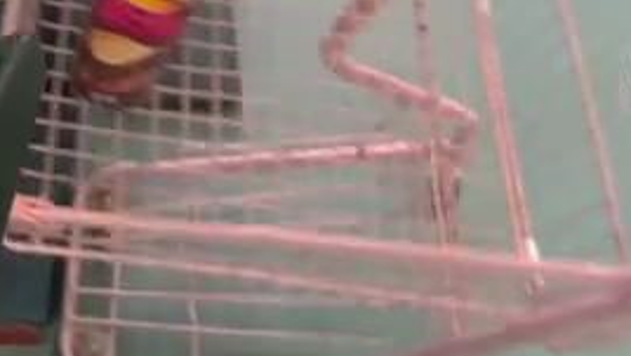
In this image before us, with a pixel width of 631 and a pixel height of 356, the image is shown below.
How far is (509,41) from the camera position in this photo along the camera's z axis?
144.6 cm

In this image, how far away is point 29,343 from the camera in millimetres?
1038

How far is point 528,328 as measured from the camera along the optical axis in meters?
0.541

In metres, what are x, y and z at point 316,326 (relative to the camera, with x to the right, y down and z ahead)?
(0.000, 0.216, 1.180)

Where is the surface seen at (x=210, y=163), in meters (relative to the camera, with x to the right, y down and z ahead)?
(-0.158, -0.022, 1.172)

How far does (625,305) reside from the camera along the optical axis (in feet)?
1.526

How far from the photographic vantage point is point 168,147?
1200 millimetres

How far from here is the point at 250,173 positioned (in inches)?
47.64

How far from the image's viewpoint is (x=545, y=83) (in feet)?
4.732

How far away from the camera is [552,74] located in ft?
4.755

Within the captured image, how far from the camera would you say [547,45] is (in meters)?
1.466
